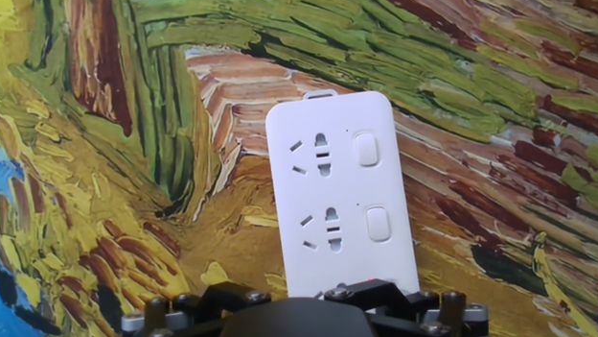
[request] Pixel (x=11, y=223) — depth? Use mm.
[reply] 258
[request] What is the distance between the camera and pixel (x=168, y=208)? Use mm.
[reply] 261
[request] For this image, determine the depth of pixel (x=410, y=157). Use mm.
[reply] 269
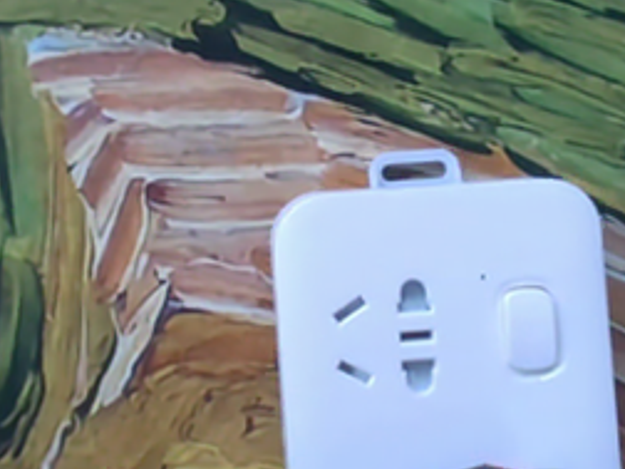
[request] Pixel (x=189, y=43) — depth? Use mm.
[reply] 264
[request] What is the distance between the camera and pixel (x=231, y=137)? Use mm.
[reply] 265
[request] For this image, determine the depth of pixel (x=117, y=40). Use mm.
[reply] 263
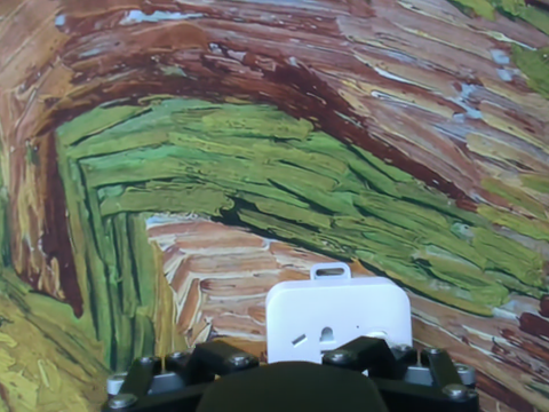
[request] Pixel (x=236, y=179) — depth? Use mm.
[reply] 280
[request] What is the distance between the camera and pixel (x=273, y=354)? Use mm.
[reply] 250
[request] For this image, determine the depth of pixel (x=76, y=28). Use mm.
[reply] 278
